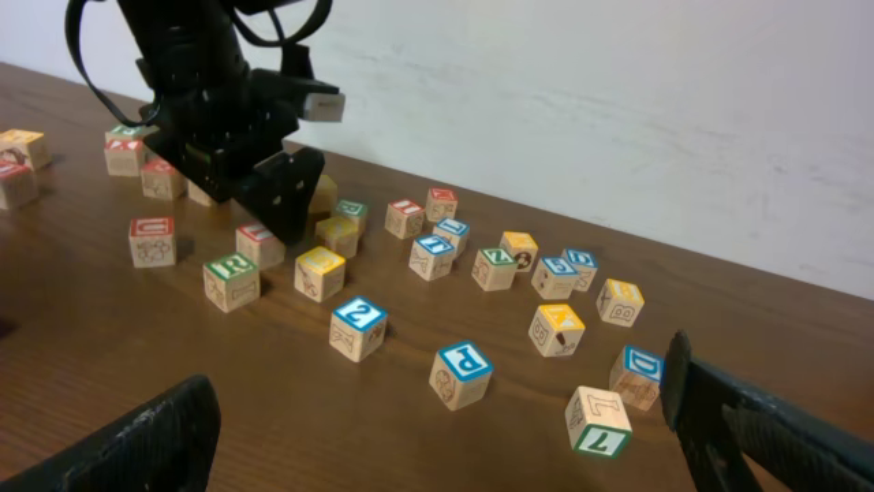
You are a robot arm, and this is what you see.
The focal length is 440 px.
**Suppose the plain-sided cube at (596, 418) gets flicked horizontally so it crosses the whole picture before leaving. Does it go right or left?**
left

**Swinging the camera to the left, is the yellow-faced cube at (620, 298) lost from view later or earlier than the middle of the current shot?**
earlier

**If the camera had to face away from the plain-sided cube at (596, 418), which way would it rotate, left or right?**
left

